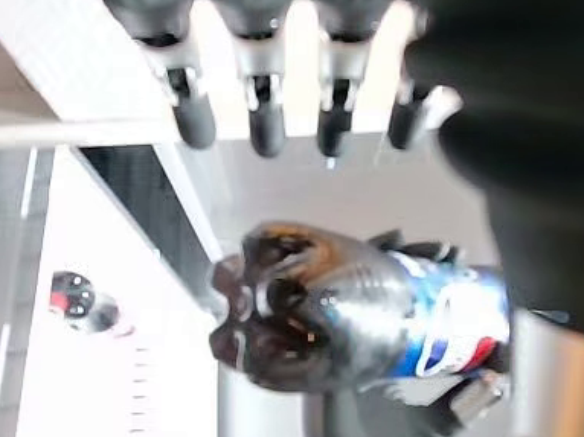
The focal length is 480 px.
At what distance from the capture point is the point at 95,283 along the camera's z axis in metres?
0.536

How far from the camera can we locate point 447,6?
0.220ft

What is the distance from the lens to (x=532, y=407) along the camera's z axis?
0.296ft

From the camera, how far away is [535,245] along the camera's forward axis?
75 mm

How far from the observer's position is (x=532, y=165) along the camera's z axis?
0.070 metres

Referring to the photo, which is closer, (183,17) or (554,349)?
(554,349)

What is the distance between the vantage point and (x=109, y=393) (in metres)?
0.529

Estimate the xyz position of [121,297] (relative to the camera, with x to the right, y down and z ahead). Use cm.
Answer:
(-20.8, 9.9, 58.8)

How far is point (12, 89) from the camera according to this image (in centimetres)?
24.5

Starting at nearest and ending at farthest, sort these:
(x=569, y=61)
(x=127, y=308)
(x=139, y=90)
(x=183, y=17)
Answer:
(x=569, y=61) → (x=183, y=17) → (x=139, y=90) → (x=127, y=308)

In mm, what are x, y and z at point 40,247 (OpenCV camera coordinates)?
(-155, 19, 305)

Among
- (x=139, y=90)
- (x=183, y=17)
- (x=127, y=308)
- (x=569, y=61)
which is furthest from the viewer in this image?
(x=127, y=308)

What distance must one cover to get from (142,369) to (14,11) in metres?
0.506

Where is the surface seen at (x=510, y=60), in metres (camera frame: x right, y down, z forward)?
(0.028, -0.020, 0.064)

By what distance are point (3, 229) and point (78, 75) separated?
0.499 feet

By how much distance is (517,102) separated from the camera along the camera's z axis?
6.7 centimetres

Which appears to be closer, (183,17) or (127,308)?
(183,17)

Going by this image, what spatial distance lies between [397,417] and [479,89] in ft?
0.834

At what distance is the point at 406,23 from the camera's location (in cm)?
21.3

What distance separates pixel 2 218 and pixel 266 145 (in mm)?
232

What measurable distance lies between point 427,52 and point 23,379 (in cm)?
28.4
